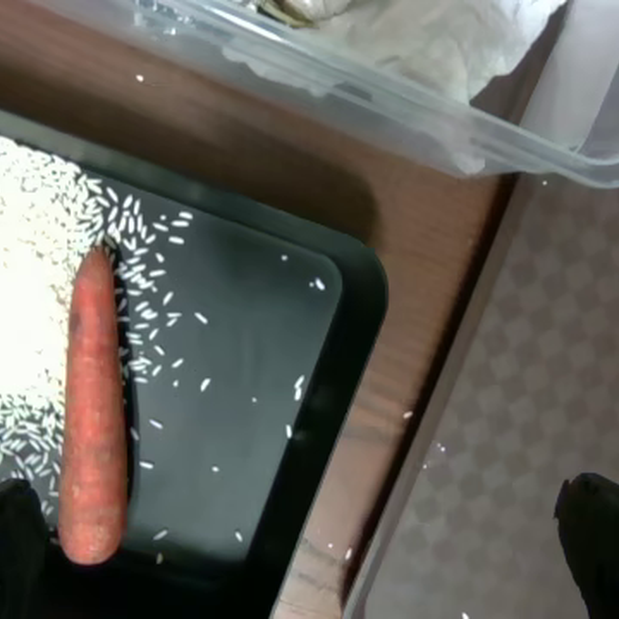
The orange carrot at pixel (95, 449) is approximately 2.2 cm in width.
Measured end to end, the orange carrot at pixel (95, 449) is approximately 12.8 cm.
